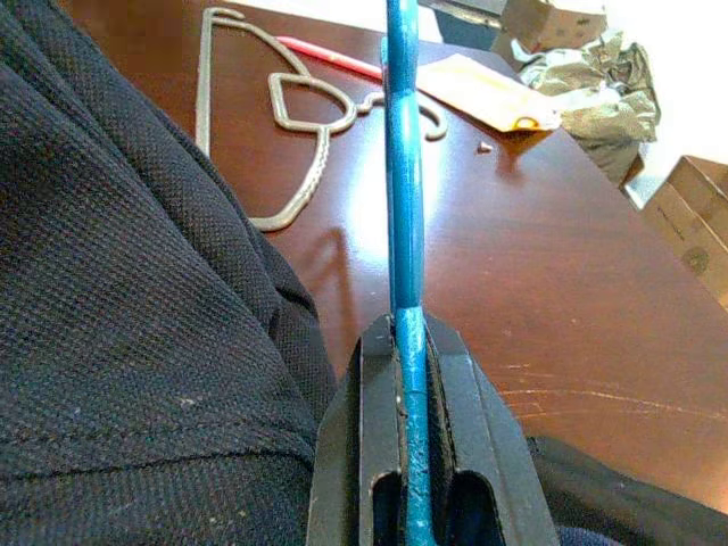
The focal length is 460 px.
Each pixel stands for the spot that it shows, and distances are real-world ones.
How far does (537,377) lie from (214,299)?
177 millimetres

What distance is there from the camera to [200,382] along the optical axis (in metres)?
0.086

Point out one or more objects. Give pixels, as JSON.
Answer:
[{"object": "blue hanger", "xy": [403, 170]}]

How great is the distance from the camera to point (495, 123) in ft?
1.374

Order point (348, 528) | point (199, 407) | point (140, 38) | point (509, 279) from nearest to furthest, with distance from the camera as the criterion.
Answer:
point (348, 528) → point (199, 407) → point (509, 279) → point (140, 38)

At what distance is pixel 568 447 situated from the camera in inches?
7.67

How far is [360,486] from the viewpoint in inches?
2.49

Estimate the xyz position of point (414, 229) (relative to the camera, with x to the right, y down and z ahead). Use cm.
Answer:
(0.9, -0.7, 8.8)

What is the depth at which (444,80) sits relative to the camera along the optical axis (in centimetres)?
46.7

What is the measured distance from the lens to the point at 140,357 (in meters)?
0.084

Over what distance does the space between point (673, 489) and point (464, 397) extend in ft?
0.593

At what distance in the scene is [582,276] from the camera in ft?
0.946

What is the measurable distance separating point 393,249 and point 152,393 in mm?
50

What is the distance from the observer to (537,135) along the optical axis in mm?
441

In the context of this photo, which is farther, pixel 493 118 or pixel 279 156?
pixel 493 118

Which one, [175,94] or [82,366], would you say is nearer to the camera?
[82,366]

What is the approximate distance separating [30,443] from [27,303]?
23 millimetres

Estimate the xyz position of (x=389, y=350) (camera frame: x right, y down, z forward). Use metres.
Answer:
(0.005, 0.016, 0.087)
